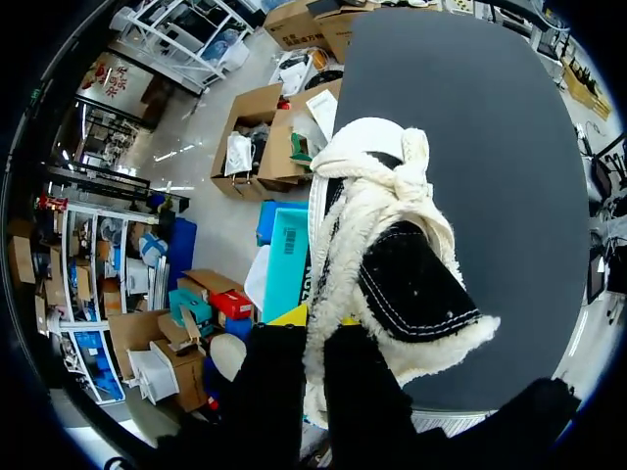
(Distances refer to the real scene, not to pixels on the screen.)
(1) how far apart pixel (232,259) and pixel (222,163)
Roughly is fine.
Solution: 765 mm
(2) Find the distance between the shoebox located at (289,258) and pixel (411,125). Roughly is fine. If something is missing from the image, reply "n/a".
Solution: 350 mm
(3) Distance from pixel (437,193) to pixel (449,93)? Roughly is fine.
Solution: 250 mm
